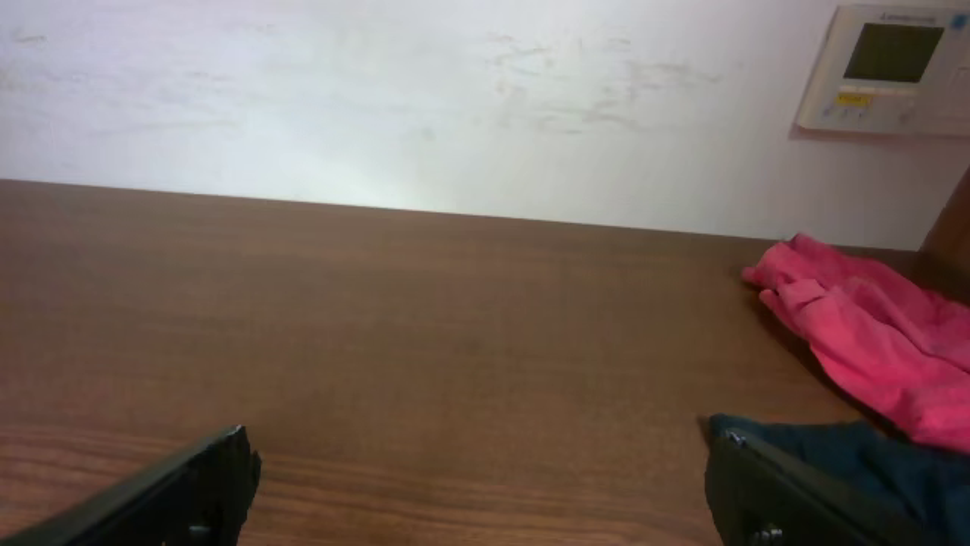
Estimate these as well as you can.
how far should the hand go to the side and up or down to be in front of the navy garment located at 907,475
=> 25.0 cm to the right; 15.7 cm down
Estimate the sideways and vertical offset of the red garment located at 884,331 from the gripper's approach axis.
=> 32.9 cm to the right; 13.9 cm down
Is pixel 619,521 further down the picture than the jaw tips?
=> yes
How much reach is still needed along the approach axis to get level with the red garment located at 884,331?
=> 27.4 cm
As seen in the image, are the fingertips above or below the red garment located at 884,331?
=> below
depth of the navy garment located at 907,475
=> 28.7 cm
